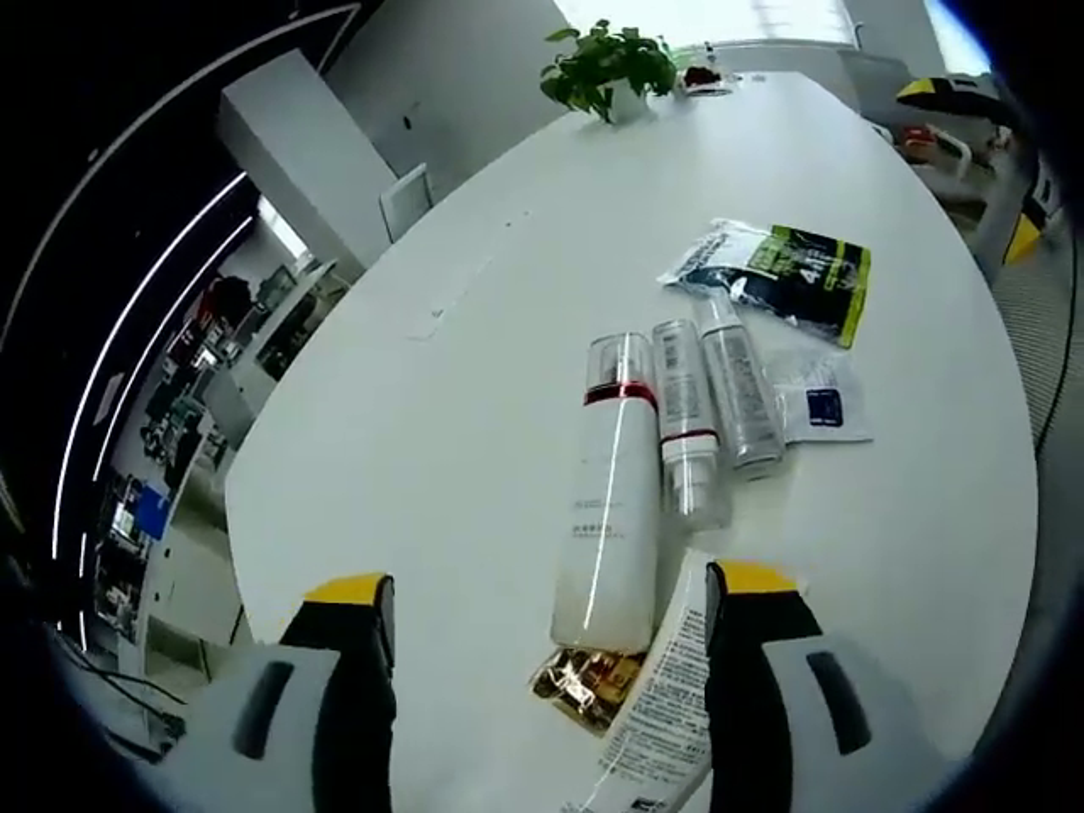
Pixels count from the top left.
How wide do my fingers need to spread to hold the white bottle at column 603, row 602? Report lengths in millimetres. Answer in JSON. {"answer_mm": 39}
What depth does the camera see the white bottle at column 603, row 602 at? Report lengths in millimetres. Answer in JSON. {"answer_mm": 124}
